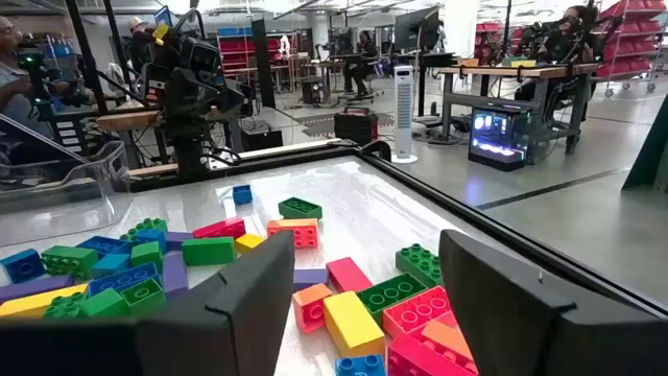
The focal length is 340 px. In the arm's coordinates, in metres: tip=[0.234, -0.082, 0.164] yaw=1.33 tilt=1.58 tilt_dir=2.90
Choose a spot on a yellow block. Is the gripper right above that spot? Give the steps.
Yellow block: at (356, 333)
Spot straight below the gripper: below the image
Gap right in the image ~ -0.002 m
Gap up in the image ~ 0.109 m
Image right, in the arm's axes = (cos(yaw), sin(yaw)) = (cos(1.33), sin(1.33)) = (0.238, 0.971)
Image up, in the arm's axes = (-sin(yaw), cos(yaw)) = (-0.971, 0.238)
Move = gap right * image right + gap up * image up = -0.002 * (0.238, 0.971) + 0.109 * (-0.971, 0.238) = (-0.106, 0.024) m
New position = tip + move = (0.234, -0.082) + (-0.106, 0.024) = (0.128, -0.058) m
Length of the move = sqrt((-0.106)**2 + 0.024**2) = 0.109 m
Lined up (within 0.02 m)? 0.109 >= 0.02, so no
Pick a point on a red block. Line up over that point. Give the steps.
Red block: at (349, 280)
Spot straight below the gripper: below the image
Gap right in the image ~ -0.005 m
Gap up in the image ~ 0.187 m
Image right, in the arm's axes = (cos(yaw), sin(yaw)) = (cos(1.33), sin(1.33)) = (0.238, 0.971)
Image up, in the arm's axes = (-sin(yaw), cos(yaw)) = (-0.971, 0.238)
Move = gap right * image right + gap up * image up = -0.005 * (0.238, 0.971) + 0.187 * (-0.971, 0.238) = (-0.183, 0.040) m
New position = tip + move = (0.234, -0.082) + (-0.183, 0.040) = (0.051, -0.042) m
Length of the move = sqrt((-0.183)**2 + 0.040**2) = 0.187 m
Already lined up (within 0.02 m)? 0.187 >= 0.02, so no
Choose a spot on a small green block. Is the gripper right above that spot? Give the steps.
Small green block: at (212, 251)
Spot straight below the gripper: below the image
Gap right in the image ~ -0.166 m
Gap up in the image ~ 0.258 m
Image right, in the arm's axes = (cos(yaw), sin(yaw)) = (cos(1.33), sin(1.33)) = (0.238, 0.971)
Image up, in the arm's axes = (-sin(yaw), cos(yaw)) = (-0.971, 0.238)
Move = gap right * image right + gap up * image up = -0.166 * (0.238, 0.971) + 0.258 * (-0.971, 0.238) = (-0.290, -0.100) m
New position = tip + move = (0.234, -0.082) + (-0.290, -0.100) = (-0.056, -0.182) m
Length of the move = sqrt((-0.290)**2 + (-0.100)**2) = 0.307 m
Lined up (within 0.02 m)? 0.307 >= 0.02, so no
